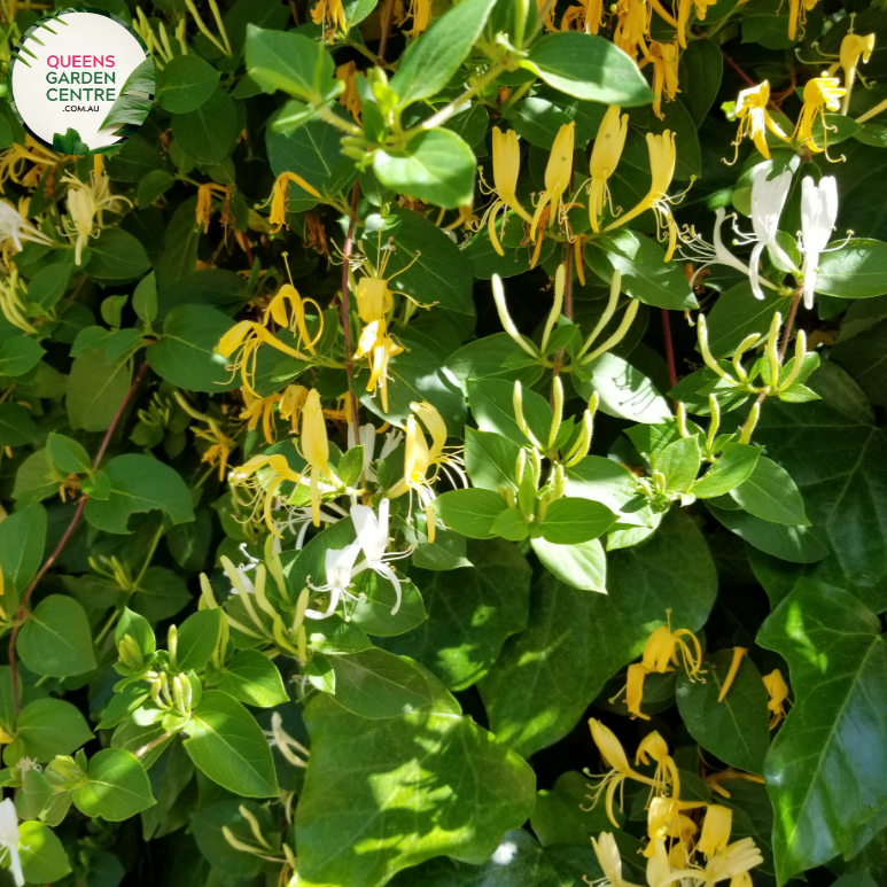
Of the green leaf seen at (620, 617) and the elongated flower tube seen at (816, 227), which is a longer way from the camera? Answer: When the green leaf seen at (620, 617) and the elongated flower tube seen at (816, 227) are compared by camera distance, the farther is the green leaf.
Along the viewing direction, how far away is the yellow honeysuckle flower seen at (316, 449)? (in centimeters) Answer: The distance between the lens and the yellow honeysuckle flower seen at (316, 449) is 34.2 cm.
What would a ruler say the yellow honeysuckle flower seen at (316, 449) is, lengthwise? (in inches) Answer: Measured along its longest side, the yellow honeysuckle flower seen at (316, 449) is about 1.5 in.
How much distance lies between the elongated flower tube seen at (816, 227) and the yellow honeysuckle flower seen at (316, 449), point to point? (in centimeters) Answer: From the elongated flower tube seen at (816, 227) to the yellow honeysuckle flower seen at (316, 449) it is 15.6 cm.
